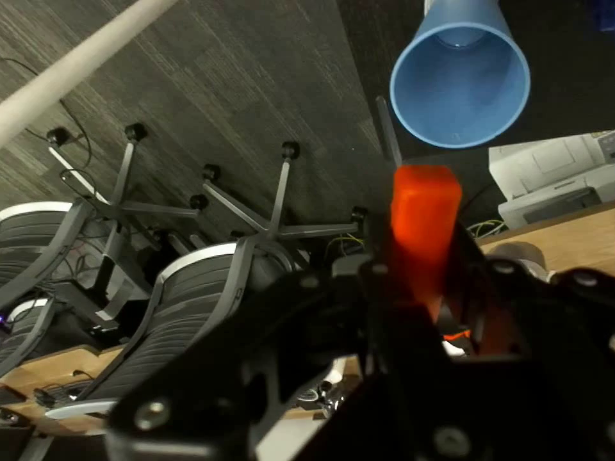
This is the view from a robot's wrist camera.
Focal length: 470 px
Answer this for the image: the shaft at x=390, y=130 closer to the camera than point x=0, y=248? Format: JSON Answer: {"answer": true}
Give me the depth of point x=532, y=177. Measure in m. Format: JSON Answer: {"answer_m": 1.417}
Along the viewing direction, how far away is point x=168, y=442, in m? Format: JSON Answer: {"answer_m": 0.076}
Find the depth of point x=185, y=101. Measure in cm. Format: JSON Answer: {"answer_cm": 181.5}
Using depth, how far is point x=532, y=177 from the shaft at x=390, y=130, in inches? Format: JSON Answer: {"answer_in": 43.1}
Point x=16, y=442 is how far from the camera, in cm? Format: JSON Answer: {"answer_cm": 256.7}
